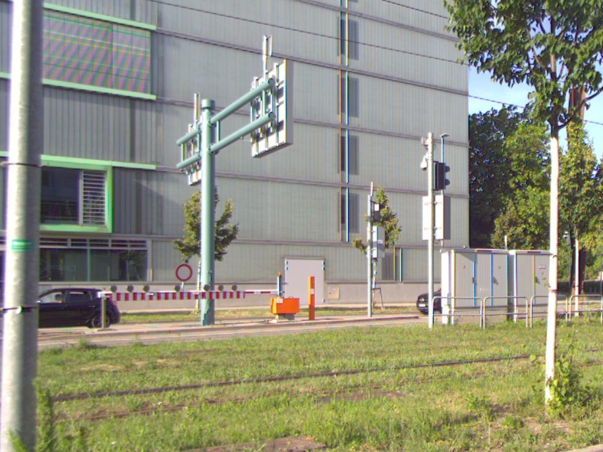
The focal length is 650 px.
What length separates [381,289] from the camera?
139ft

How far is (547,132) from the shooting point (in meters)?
6.36

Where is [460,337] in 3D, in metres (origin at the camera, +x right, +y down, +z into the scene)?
(3.75, 2.51, 14.76)

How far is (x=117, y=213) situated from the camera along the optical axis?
3595cm

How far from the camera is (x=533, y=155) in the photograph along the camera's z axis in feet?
169

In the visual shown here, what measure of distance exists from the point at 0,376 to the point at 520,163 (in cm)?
4599

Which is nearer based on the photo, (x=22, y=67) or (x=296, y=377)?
(x=22, y=67)

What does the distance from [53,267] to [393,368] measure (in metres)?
28.4

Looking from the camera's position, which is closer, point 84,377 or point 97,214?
point 84,377

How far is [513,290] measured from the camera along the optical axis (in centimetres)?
1965

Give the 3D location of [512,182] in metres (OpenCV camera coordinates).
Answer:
(16.88, -3.40, 50.41)

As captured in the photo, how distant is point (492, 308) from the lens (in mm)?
19252

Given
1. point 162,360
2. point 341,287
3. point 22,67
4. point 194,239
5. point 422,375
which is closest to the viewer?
point 22,67

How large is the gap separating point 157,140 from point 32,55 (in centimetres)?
3354

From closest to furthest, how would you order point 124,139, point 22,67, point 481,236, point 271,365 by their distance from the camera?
point 22,67
point 271,365
point 124,139
point 481,236

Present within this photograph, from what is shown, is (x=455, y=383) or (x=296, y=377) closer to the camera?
(x=455, y=383)

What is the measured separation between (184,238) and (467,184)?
90.7 feet

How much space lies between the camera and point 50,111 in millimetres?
35028

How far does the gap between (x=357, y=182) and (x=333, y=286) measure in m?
6.74

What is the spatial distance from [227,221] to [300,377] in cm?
2971

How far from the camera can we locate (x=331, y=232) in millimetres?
41252

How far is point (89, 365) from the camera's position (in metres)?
10.6

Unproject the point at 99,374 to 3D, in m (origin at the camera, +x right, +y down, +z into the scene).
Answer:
(-2.70, 1.96, 9.33)
